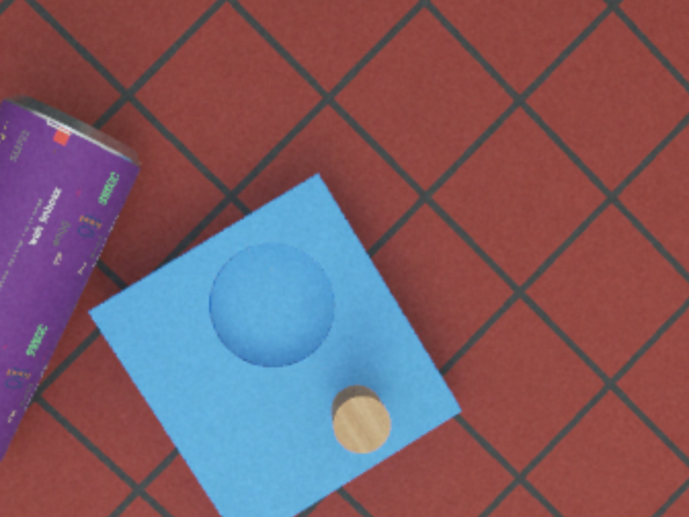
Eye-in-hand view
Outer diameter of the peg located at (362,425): 2 centimetres
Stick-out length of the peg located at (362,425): 4 centimetres
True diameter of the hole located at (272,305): 5 centimetres
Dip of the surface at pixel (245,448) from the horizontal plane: 0°
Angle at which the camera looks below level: 87°
